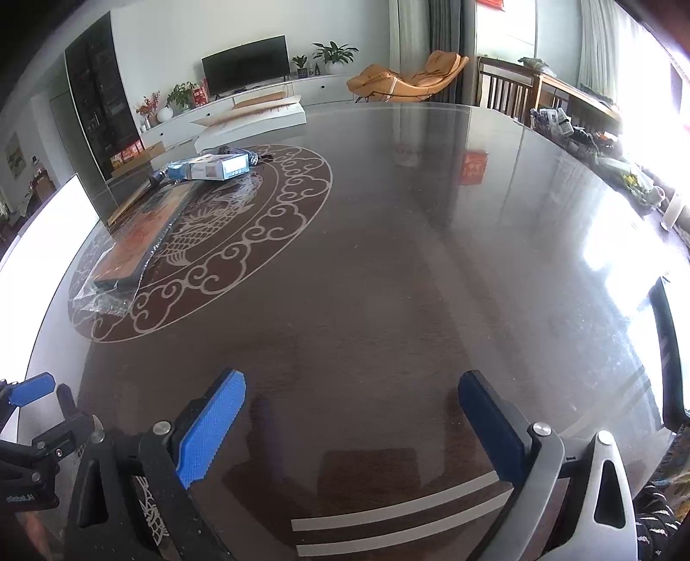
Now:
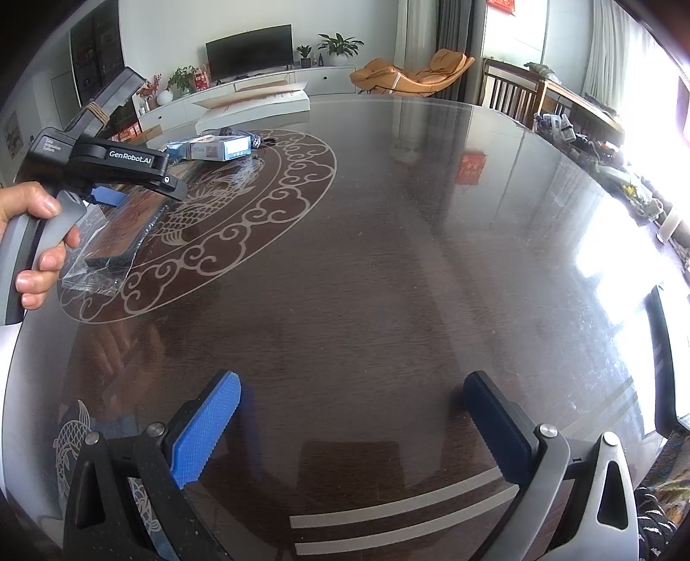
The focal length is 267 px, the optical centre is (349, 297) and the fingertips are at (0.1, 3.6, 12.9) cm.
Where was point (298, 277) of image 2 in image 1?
[297, 294]
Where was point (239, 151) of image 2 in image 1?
[237, 169]
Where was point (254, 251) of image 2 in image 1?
[254, 269]
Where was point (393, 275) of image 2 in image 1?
[396, 285]
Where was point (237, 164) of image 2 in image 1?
[236, 182]
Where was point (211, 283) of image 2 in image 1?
[215, 302]
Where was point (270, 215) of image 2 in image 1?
[269, 233]
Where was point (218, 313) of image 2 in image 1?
[223, 329]
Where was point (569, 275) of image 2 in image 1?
[575, 271]
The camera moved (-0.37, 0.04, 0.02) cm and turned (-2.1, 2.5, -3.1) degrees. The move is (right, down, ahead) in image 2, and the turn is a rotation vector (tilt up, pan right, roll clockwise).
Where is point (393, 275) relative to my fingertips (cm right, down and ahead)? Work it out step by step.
In image 1: (396, 285)
Lens distortion: small
Without the rotation = (396, 285) rotated by (2.1, -2.5, 3.1) degrees = (385, 278)
Shift in x = 385 - 393 = -8 px, too small to triangulate
Estimated depth ≈ 14.7 cm
Right of the camera = (x - centre x) × depth / focal length = (393 - 349) × 14.7 / 267 = 2.4 cm
Down from the camera = (y - centre y) × depth / focal length = (275 - 297) × 14.7 / 267 = -1.2 cm
Offset = (right, down, depth) - fingertips = (2.4, -1.2, 14.7) - (0.1, 3.6, 12.9) = (2.3, -4.8, 1.8) cm
Between the fingers? no
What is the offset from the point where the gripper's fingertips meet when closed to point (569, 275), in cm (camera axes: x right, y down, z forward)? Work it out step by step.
In image 1: (575, 271)
Lens distortion: too large to triangulate
Estimated depth ≈ 15.0 cm
Right of the camera ≈ 16.8 cm
Down from the camera ≈ -1.7 cm
Offset = (right, down, depth) - fingertips = (16.8, -1.7, 15.0) - (0.1, 3.6, 12.9) = (16.7, -5.3, 2.1) cm
Between the fingers? no
